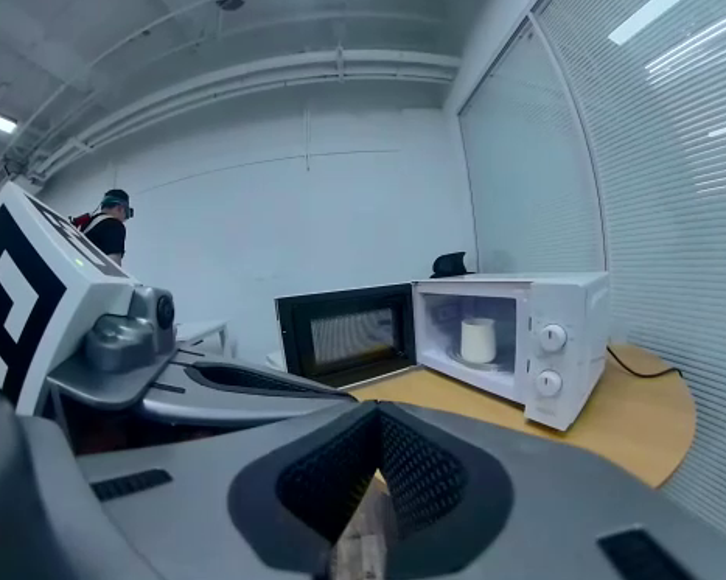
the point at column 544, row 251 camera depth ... 109.9 cm.
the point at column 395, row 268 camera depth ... 209.7 cm.
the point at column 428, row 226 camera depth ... 209.1 cm.
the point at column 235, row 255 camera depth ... 203.7 cm.
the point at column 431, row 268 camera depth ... 209.8 cm.
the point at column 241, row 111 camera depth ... 199.9 cm.
